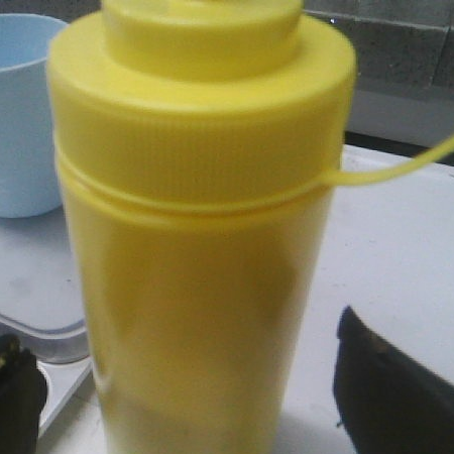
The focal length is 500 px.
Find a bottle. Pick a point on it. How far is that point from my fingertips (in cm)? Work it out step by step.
Where the fingertips would meet: at (185, 366), depth: about 11.7 cm
Bottle: at (201, 110), depth: about 8.2 cm
Ahead = object depth - fingertip depth = 8.2 - 11.7 = -3.5 cm
Right of the fingertips: about 0.2 cm
Down from the fingertips: about -5.2 cm
Total distance = sqrt(ahead^2 + right^2 + down^2) = sqrt((-3.5)^2 + 0.2^2 + (-5.2)^2) = 6.3 cm
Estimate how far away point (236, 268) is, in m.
0.101
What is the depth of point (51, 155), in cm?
23.7
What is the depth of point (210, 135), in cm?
8.3
